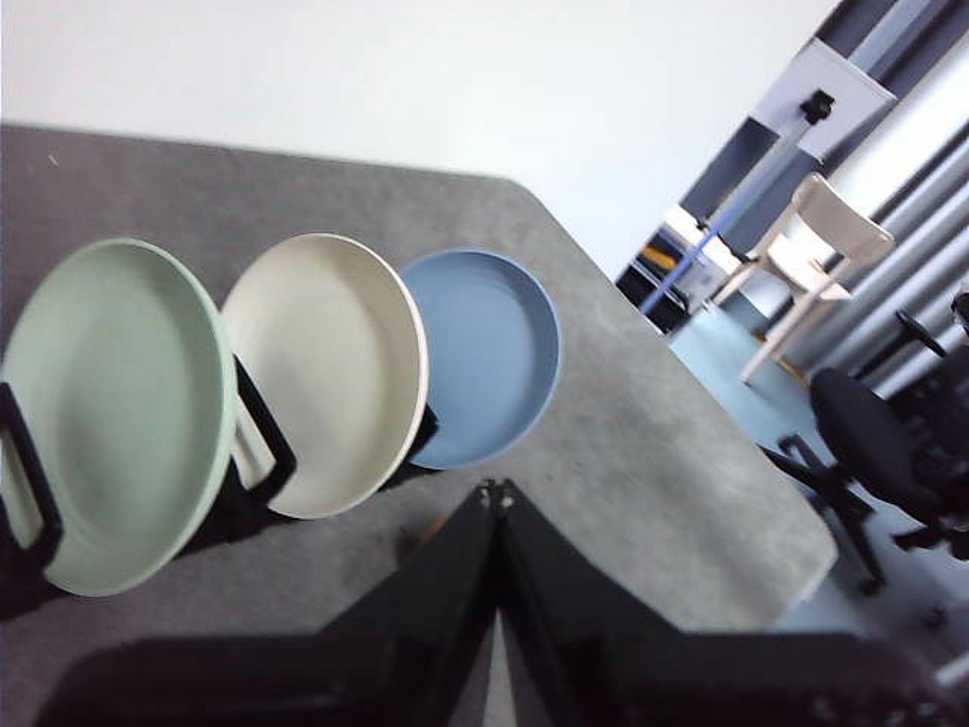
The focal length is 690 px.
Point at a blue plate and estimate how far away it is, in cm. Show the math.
Position in the image: (486, 309)
Endpoints: (479, 252), (489, 457)
Span in pixels = sqrt((489 - 479)^2 + (457 - 252)^2) = 205 px
True span: about 18.9 cm
Distance from the camera = focal length * true span / span in pixels = 690 * 18.9 / 205 = 63.6 cm
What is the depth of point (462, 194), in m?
1.069
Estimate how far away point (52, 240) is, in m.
0.593
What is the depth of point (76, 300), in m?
0.425
